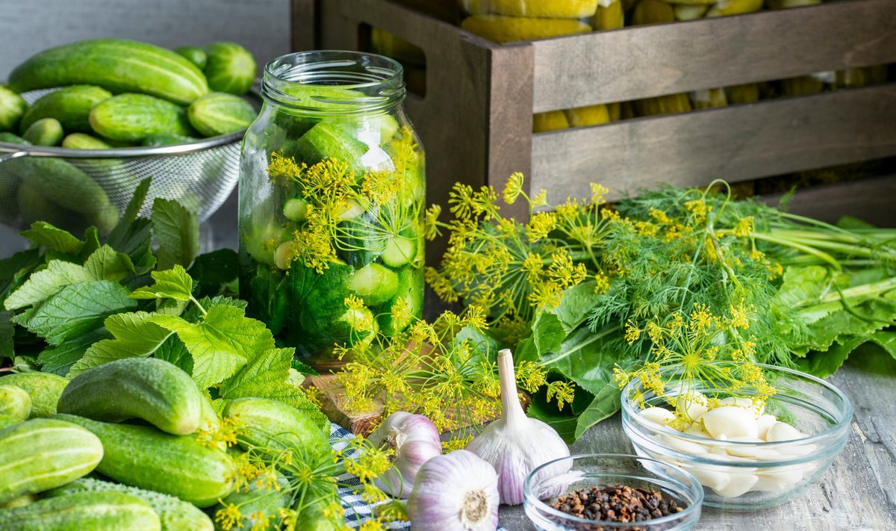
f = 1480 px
The range offset of the fresh cucumber at (113,69) beyond the clear glass bowl with garlic at (742,435) is 11.7 inches.
Comparing the surface at (650,73) and the peeled garlic clove at (751,449), the smaller distance from the camera belongs to the peeled garlic clove at (751,449).
From the viewpoint of this photo, the surface at (882,246) is 40.7 inches away.
The camera is separated from the surface at (741,181) by 45.5 inches.
The surface at (29,176) is at a depth of 40.0 inches.
